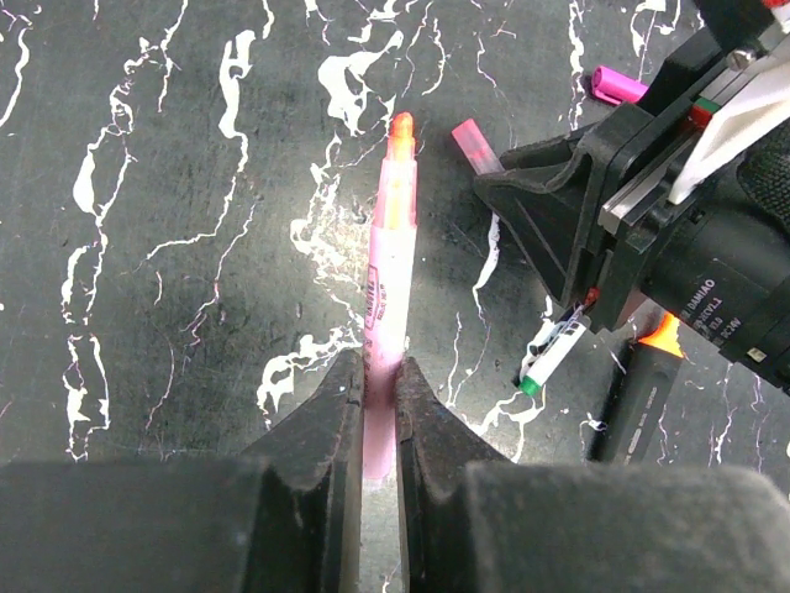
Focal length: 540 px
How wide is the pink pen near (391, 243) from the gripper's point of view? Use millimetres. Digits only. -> 10
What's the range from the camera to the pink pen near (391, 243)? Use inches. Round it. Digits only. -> 5
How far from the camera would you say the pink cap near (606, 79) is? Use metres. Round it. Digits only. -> 0.28
